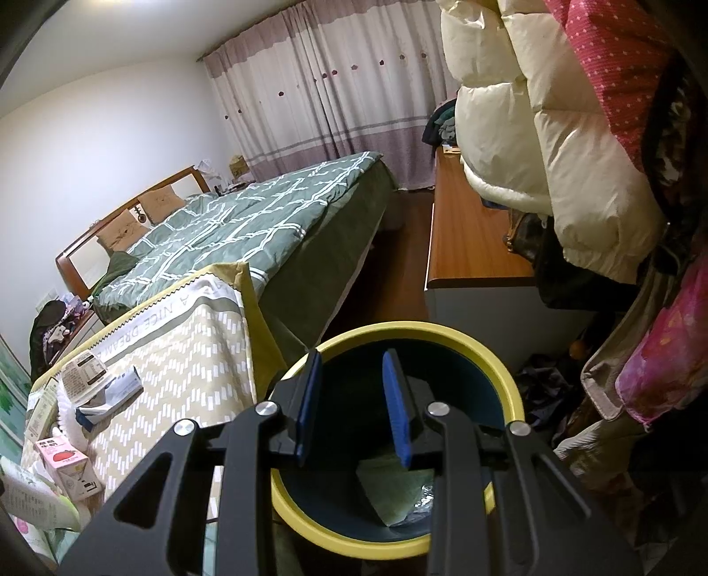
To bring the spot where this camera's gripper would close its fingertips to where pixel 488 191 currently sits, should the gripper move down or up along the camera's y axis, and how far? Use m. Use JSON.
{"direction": "up", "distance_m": 0.149}

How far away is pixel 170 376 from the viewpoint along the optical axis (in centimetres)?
24.6

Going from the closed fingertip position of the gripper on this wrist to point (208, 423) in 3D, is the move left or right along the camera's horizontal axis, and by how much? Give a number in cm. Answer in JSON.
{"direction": "left", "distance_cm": 12.1}

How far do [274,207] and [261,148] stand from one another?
2193 mm

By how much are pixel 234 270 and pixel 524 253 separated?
0.58 meters

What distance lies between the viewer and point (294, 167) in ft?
9.78

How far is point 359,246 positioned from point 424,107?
1910 millimetres

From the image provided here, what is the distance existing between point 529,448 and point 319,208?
1.18 m

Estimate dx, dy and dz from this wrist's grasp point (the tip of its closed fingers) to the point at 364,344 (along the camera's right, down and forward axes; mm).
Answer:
(14, 23, 169)

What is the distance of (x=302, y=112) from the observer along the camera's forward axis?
2.55 metres

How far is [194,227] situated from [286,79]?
204.4cm

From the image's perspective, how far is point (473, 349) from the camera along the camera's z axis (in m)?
0.24

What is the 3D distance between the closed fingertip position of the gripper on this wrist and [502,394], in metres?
0.15

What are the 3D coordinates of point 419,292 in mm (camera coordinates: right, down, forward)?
(378, 12, 1476)

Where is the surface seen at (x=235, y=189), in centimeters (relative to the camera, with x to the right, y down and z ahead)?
(-142.7, -124.3, 298.3)

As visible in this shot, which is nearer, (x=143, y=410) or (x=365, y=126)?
(x=143, y=410)

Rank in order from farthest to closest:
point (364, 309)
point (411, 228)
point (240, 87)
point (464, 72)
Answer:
point (240, 87) > point (411, 228) > point (364, 309) > point (464, 72)

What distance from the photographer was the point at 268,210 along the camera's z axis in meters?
1.33

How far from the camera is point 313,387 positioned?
0.310 ft

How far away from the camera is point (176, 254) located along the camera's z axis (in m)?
1.21

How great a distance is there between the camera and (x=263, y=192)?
1.73 metres

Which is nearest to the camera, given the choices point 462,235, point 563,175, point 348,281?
point 563,175

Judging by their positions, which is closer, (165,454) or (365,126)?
(165,454)

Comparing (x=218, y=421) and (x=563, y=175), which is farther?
(x=218, y=421)

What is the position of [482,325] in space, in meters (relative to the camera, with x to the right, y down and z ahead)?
(0.299, 0.080, 0.563)

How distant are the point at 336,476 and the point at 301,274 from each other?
716 millimetres

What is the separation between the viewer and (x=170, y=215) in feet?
6.99
